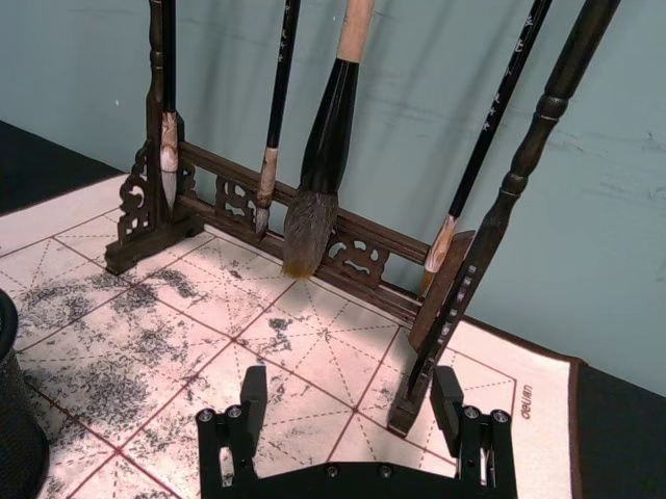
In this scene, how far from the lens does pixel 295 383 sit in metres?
0.279

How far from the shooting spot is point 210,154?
12.02 inches

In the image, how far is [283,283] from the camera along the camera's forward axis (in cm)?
36.4

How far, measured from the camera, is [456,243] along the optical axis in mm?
240

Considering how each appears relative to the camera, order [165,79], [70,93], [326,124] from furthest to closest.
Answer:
[70,93] → [165,79] → [326,124]

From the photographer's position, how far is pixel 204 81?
1.293 feet

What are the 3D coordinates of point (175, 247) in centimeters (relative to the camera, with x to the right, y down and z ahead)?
(-14.2, -0.2, 37.6)

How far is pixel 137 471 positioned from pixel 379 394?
153 mm

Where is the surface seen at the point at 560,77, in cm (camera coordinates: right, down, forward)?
(10.4, -7.8, 18.4)

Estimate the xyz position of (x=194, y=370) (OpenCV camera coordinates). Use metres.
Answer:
(-0.091, 0.080, 0.271)

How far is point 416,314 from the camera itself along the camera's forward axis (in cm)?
27.3

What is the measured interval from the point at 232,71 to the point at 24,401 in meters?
0.309

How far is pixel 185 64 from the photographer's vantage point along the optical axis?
0.394 metres

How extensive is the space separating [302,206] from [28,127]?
473 millimetres

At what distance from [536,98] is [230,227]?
246 millimetres

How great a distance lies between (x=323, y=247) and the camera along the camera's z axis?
26.3 centimetres

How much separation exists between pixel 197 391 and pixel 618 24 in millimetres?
357

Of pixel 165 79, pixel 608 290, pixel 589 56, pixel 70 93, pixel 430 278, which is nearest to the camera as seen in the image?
pixel 589 56

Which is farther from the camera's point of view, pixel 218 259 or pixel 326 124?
pixel 218 259

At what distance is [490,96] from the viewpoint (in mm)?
305

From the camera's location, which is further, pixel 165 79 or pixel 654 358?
pixel 654 358

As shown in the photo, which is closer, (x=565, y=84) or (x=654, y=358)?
(x=565, y=84)

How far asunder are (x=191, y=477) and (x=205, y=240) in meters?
0.225
